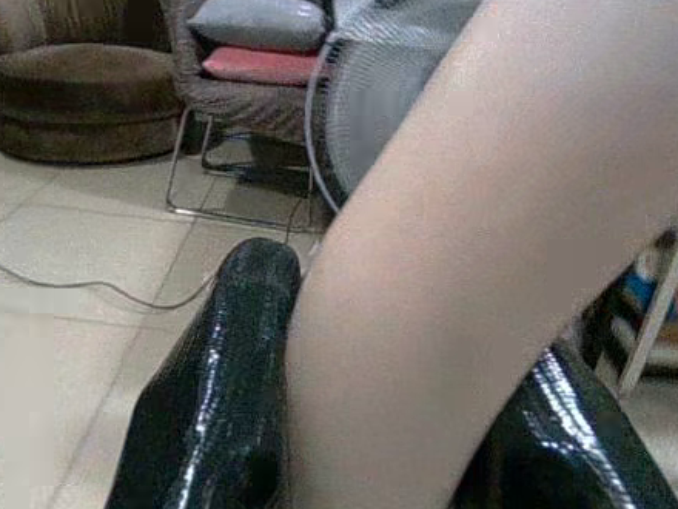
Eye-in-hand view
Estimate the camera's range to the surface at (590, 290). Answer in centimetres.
Roughly 6.4 centimetres.
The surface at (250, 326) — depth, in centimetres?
Around 6.5 centimetres.
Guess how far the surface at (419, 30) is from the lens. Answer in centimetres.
Estimated at 80.9 centimetres.
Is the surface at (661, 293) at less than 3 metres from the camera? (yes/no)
yes
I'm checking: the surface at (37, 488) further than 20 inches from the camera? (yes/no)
yes
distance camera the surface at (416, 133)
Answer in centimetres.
I'd estimate 6.2 centimetres.
